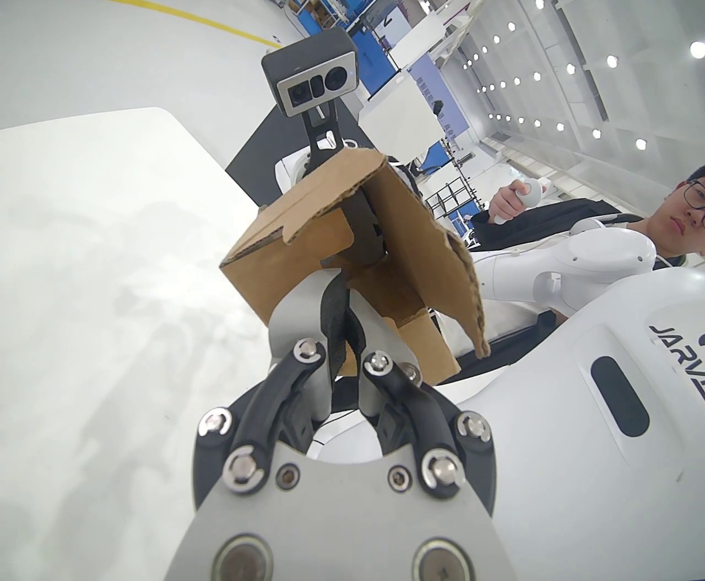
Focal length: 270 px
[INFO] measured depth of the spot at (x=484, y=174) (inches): 245.1
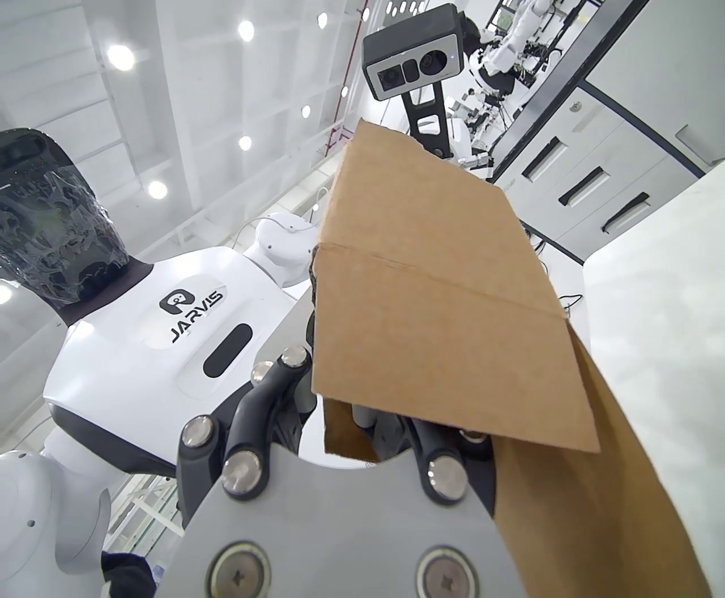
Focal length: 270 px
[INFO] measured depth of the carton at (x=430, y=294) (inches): 3.1
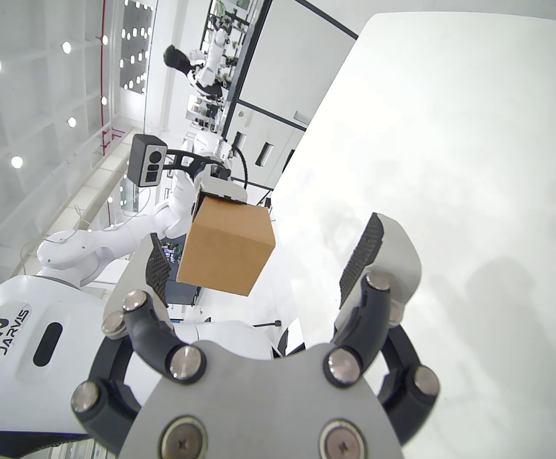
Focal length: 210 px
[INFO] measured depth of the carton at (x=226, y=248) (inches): 7.9
